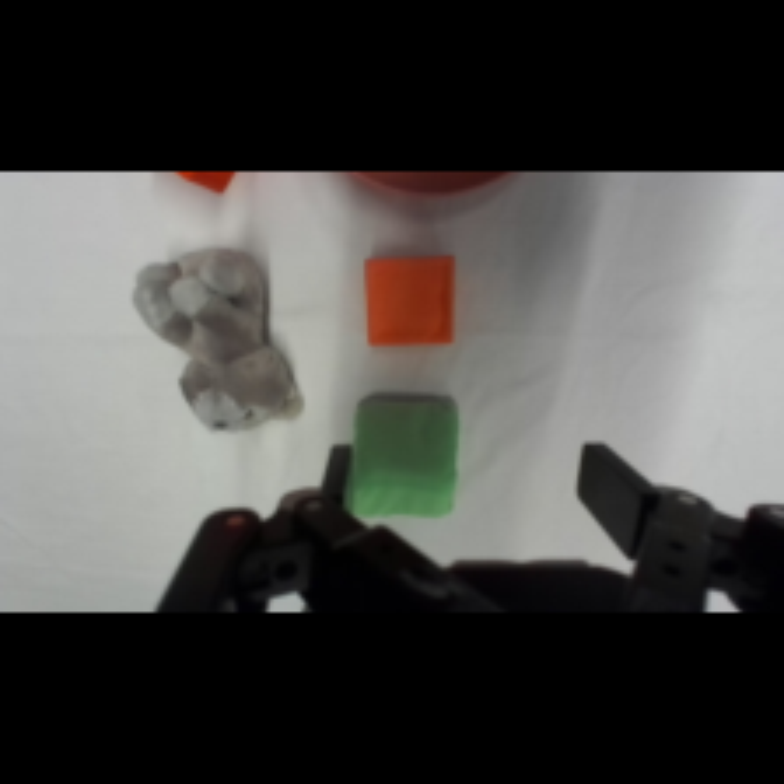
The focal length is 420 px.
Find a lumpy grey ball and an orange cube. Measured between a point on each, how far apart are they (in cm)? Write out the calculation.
Lumpy grey ball: pixel (218, 337), depth ≈ 28.1 cm
Orange cube: pixel (411, 299), depth ≈ 27.0 cm
Gap in the image plane ≈ 12.9 cm
Depth gap = 28.1 - 27.0 = 1.1 cm
Total distance = sqrt(gap in the image plane^2 + depth gap^2) = sqrt(12.9^2 + 1.1^2) = 12.9 cm
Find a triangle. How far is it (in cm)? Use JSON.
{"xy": [407, 456], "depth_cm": 31.4}
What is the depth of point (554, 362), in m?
0.330
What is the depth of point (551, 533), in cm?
37.0
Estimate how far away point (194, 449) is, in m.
0.360
